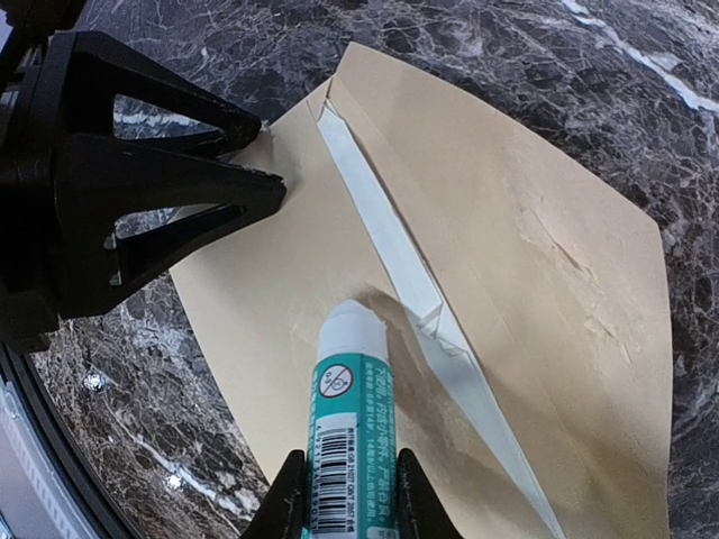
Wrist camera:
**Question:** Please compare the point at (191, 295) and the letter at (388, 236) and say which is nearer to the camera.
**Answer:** The letter at (388, 236).

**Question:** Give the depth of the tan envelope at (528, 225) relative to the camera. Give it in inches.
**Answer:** 4.3 inches.

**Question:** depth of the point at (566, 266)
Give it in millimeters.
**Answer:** 104 millimeters.

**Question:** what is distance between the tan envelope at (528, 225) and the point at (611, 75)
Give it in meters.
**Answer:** 0.066 meters.

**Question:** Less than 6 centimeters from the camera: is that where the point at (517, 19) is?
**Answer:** No.

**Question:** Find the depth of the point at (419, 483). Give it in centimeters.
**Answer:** 7.3 centimeters.

